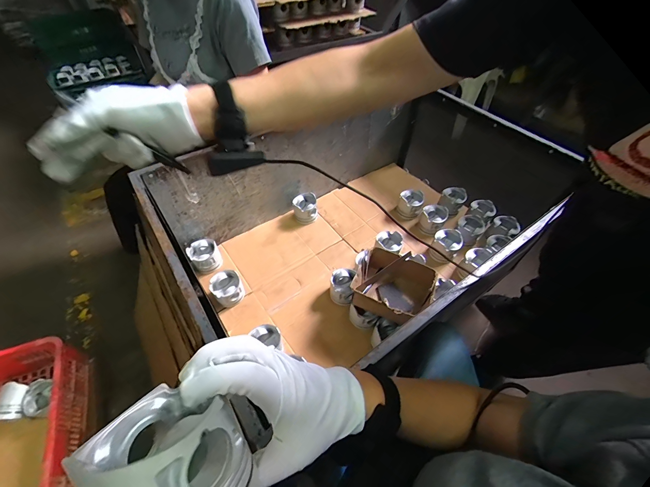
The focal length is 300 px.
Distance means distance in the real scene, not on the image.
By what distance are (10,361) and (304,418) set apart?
1116mm

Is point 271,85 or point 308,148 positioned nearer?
point 271,85

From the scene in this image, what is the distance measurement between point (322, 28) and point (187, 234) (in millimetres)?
1108

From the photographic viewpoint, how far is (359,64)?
369 millimetres

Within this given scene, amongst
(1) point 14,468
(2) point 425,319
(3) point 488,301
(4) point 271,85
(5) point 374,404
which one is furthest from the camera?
(3) point 488,301

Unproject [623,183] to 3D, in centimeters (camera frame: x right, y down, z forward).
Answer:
(38.1, -7.6, 37.9)

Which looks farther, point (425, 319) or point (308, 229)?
point (308, 229)

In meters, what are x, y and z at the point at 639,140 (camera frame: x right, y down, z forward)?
(0.349, -0.115, 0.329)

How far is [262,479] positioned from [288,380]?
7.6cm

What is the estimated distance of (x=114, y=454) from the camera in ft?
0.657

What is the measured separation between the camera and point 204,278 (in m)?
1.004

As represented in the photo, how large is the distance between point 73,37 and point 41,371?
198.6cm

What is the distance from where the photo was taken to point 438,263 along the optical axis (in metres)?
1.016

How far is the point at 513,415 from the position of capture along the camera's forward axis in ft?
0.966

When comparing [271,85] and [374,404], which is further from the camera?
[271,85]

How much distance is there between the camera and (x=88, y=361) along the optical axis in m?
0.946

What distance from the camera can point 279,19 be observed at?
127.8 centimetres

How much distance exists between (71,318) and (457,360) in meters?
1.448

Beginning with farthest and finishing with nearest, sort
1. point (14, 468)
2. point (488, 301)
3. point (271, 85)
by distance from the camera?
1. point (488, 301)
2. point (14, 468)
3. point (271, 85)

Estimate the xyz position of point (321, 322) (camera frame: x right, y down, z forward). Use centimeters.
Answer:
(-1.0, 23.6, 89.0)

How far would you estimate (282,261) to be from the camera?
1046 millimetres

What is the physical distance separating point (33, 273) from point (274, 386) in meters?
2.435

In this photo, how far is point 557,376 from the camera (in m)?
0.801
